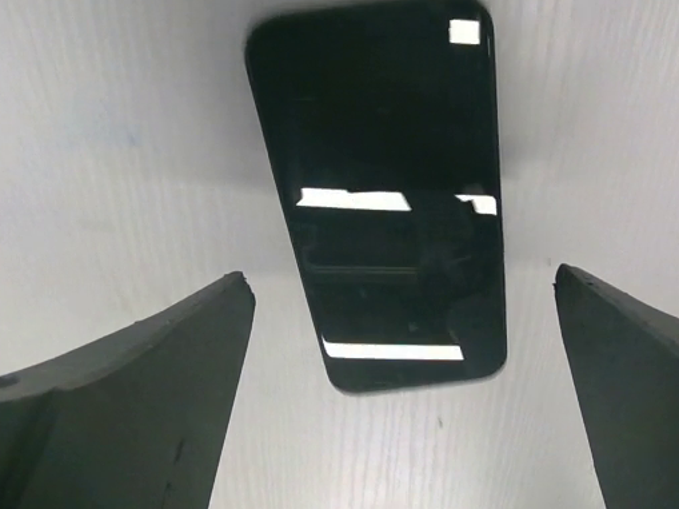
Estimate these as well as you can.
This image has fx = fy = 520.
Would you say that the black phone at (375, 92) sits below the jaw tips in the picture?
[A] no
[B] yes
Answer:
A
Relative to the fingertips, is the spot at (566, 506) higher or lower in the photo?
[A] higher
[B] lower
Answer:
B
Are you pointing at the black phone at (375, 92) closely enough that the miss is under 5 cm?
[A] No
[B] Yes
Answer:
B
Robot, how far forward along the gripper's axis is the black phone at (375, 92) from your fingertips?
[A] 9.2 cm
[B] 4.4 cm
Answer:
B
